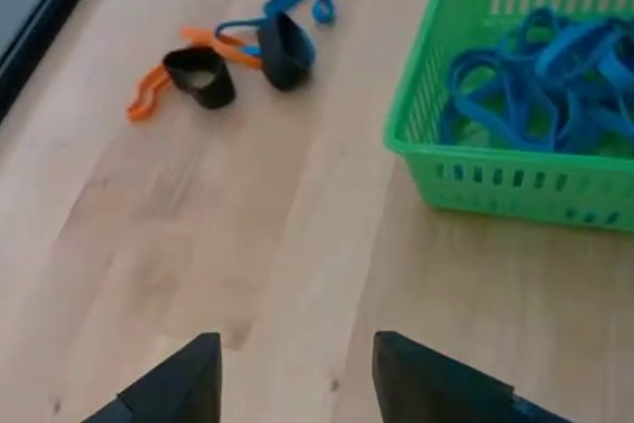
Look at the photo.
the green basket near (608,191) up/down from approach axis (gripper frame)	2.3 cm up
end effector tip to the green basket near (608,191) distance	13.9 cm
